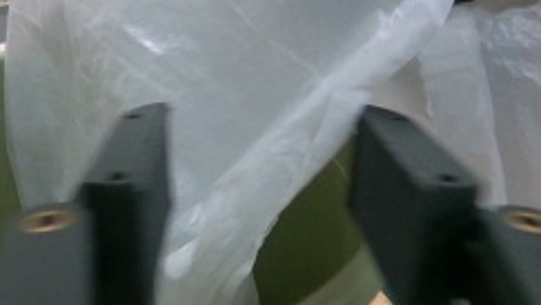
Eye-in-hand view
Estimate the true distance between the spot at pixel (461,79) and the spot at pixel (107,181). No need to be exact.
=> 99 millimetres
Estimate the true distance between the spot at pixel (406,12) and the spot at pixel (482,14). No need to be exact.
=> 27 millimetres
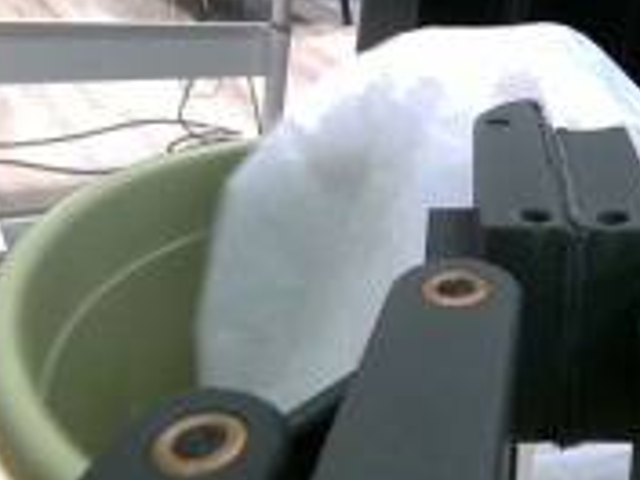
Estimate the true distance between the spot at pixel (605,332) and the olive-green bucket at (92,318). No need to be exact.
=> 189 millimetres
Estimate the true distance between the spot at pixel (183,107) and the spot at pixel (158,180). No need to be exact.
=> 2326 millimetres
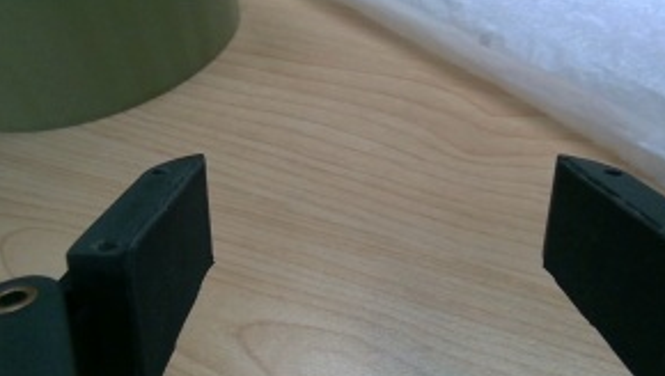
Estimate the true distance between the spot at pixel (537,310) and the spot at pixel (512,33). No need to be exact.
=> 146 millimetres
Estimate the true distance between the spot at pixel (510,191) and the spot at pixel (106,310). No need to be exact.
=> 137 millimetres
